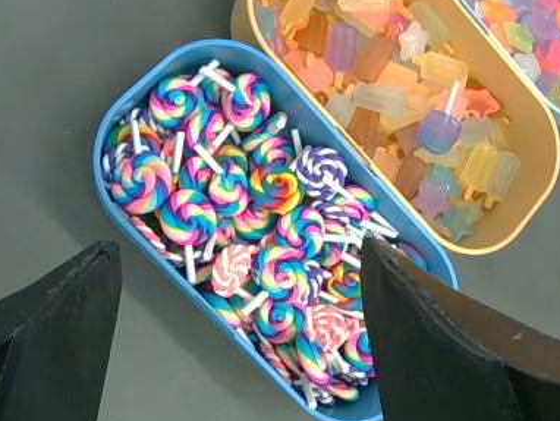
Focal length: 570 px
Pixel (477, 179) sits 33 centimeters from the camera.
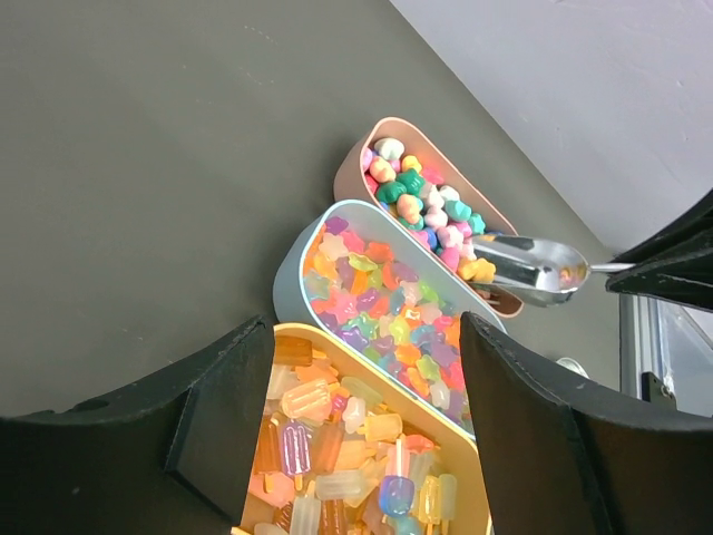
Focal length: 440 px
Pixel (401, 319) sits 31 centimeters from the camera.
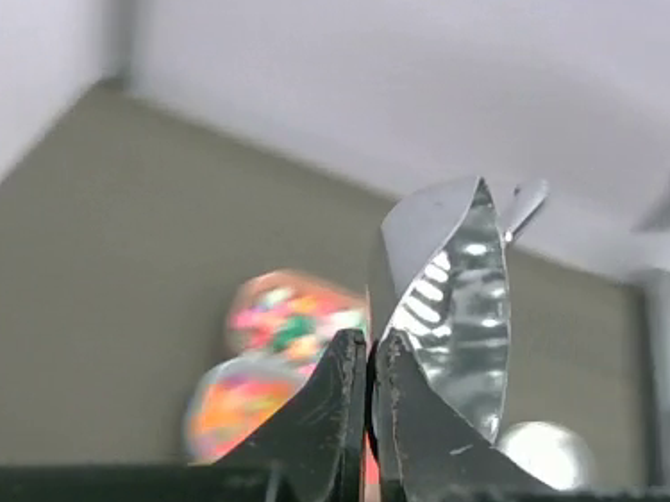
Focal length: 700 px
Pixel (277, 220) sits 76 centimeters from the camera.
